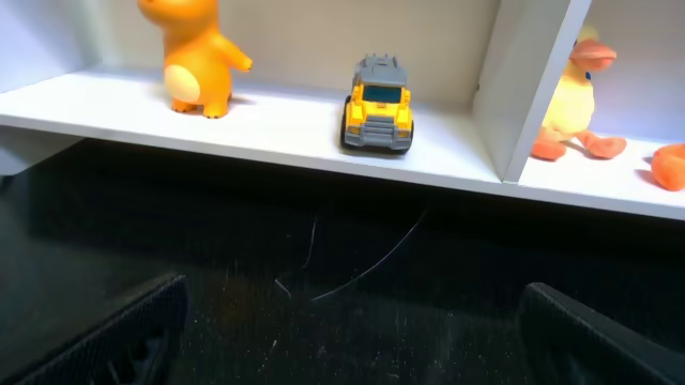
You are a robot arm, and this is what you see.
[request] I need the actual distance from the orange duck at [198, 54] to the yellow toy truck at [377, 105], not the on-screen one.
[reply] roughly 176 mm
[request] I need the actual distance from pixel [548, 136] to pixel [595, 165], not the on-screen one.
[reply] roughly 49 mm
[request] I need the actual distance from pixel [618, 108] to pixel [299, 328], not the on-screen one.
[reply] roughly 415 mm
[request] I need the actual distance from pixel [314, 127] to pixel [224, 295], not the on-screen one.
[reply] roughly 180 mm
